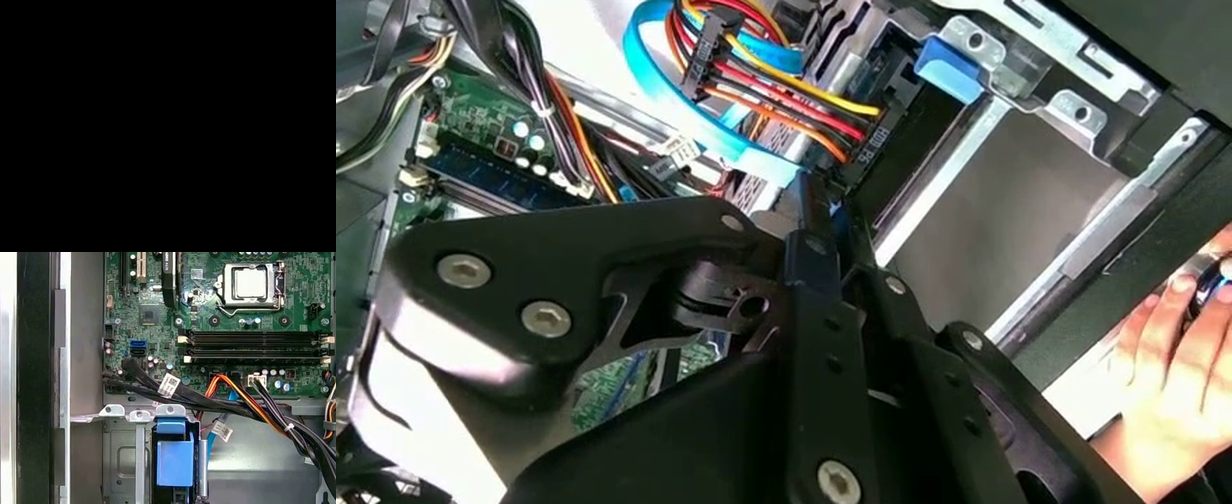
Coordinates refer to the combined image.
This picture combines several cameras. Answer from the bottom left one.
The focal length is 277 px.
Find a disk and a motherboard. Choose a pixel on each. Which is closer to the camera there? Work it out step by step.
Disk: at (175, 461), depth ≈ 16.0 cm
Motherboard: at (225, 305), depth ≈ 29.4 cm
Comparison: 16.0 < 29.4
Closer: disk
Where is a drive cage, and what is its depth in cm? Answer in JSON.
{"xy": [141, 474], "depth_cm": 16.3}
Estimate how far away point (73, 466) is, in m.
0.219
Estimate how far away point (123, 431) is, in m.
0.315
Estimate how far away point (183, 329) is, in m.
0.281
